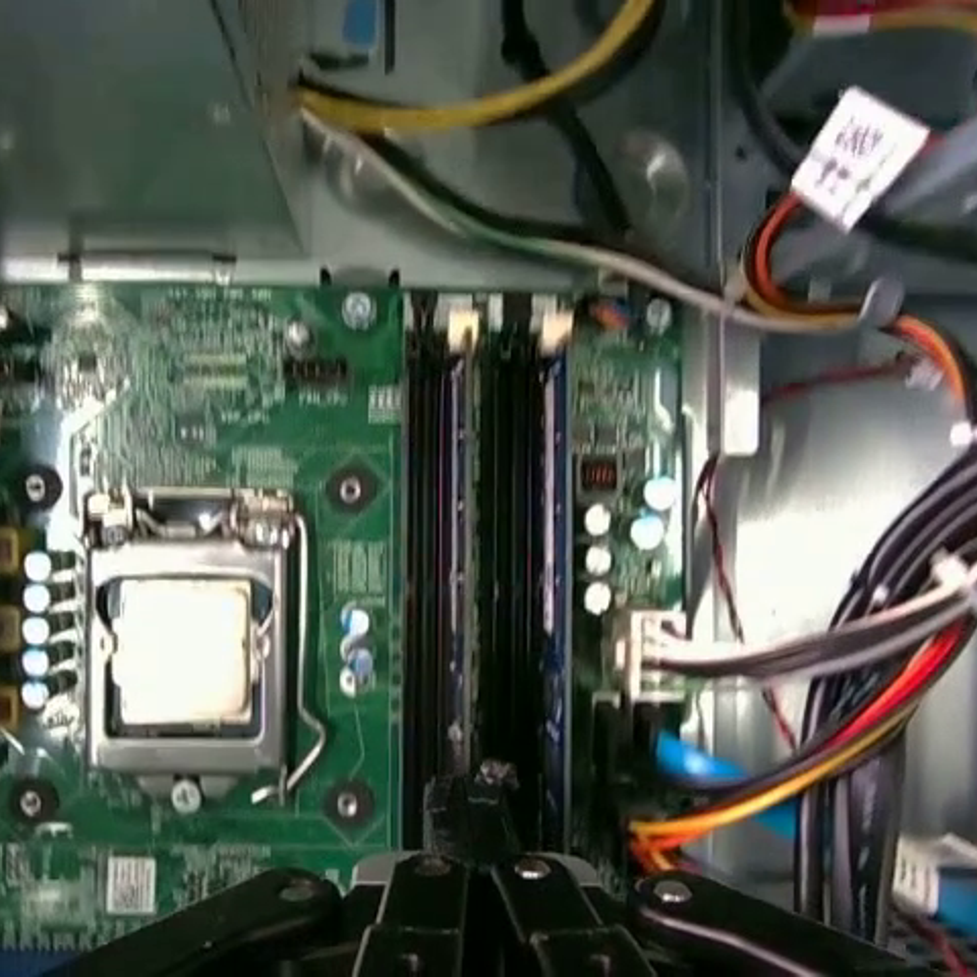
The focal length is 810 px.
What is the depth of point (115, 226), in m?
0.182
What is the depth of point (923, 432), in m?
0.215
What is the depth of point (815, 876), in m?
0.148
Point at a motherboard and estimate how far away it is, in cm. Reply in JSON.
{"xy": [157, 579], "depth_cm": 18.9}
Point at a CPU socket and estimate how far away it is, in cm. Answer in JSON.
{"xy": [184, 686], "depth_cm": 18.7}
